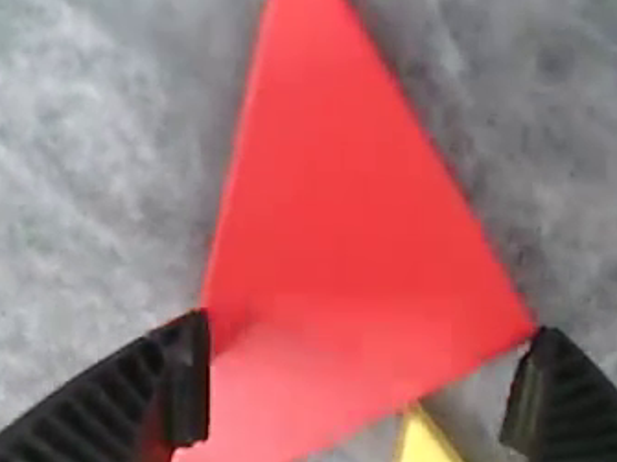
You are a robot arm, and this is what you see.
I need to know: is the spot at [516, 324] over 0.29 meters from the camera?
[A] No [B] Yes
[A] No
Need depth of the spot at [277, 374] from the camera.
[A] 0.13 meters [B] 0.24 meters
[A] 0.13 meters
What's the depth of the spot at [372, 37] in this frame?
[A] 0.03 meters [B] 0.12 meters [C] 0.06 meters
[B] 0.12 meters
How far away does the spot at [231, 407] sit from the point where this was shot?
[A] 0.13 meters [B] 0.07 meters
[A] 0.13 meters
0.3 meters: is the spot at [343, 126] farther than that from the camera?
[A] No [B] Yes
[A] No
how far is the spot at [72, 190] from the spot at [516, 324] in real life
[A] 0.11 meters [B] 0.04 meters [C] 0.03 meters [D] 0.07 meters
[D] 0.07 meters
